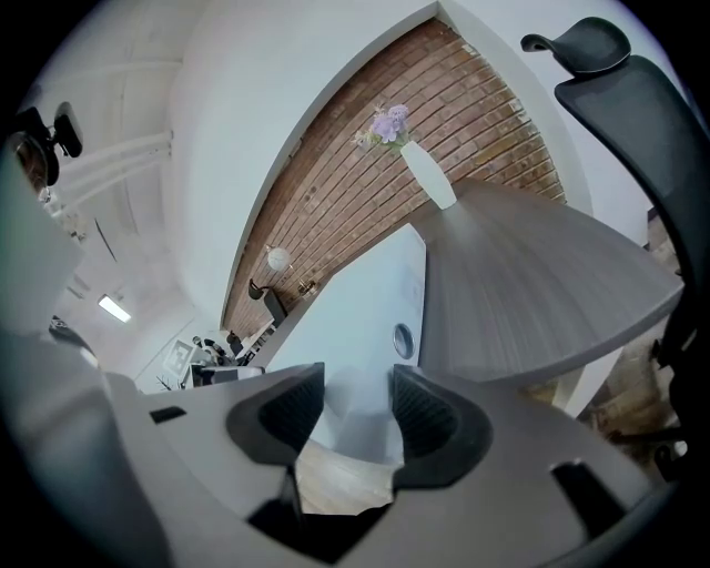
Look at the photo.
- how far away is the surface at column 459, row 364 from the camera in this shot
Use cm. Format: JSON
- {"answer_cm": 11.7}
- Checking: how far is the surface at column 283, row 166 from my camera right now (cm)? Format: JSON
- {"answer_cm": 83.9}
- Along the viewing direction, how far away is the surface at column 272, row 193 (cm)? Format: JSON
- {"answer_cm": 97.7}
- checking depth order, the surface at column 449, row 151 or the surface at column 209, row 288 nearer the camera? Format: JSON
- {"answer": "surface at column 449, row 151"}
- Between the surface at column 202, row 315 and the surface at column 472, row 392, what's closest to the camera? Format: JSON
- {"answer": "surface at column 472, row 392"}
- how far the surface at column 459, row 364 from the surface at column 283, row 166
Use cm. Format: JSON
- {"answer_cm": 119.1}
